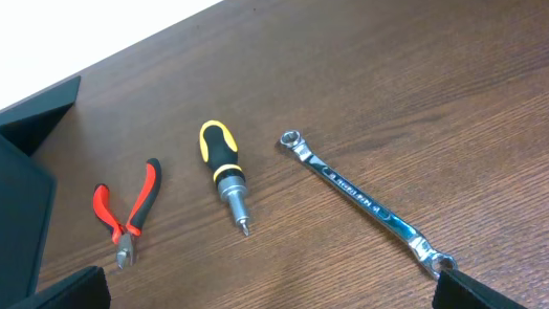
From the camera's viewpoint, the closer of the spot at (448, 58) and the spot at (110, 137) is the spot at (448, 58).
The distance from the camera to the spot at (191, 100) comes out to 0.403 meters.
Seen from the camera, the spot at (95, 109) lies at a depth of 0.460 meters.
The camera sees the spot at (270, 289) at a depth of 0.224 meters.
In camera coordinates, the spot at (513, 246) has a depth of 0.197 meters.
